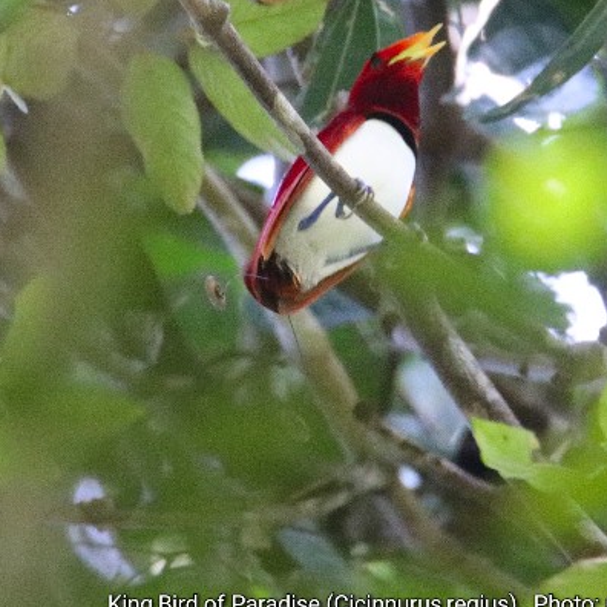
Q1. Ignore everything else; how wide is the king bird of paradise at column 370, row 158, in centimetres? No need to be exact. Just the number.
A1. 6

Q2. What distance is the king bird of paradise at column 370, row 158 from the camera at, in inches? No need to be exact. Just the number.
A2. 41

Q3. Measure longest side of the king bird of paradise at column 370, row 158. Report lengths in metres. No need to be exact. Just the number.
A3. 0.16

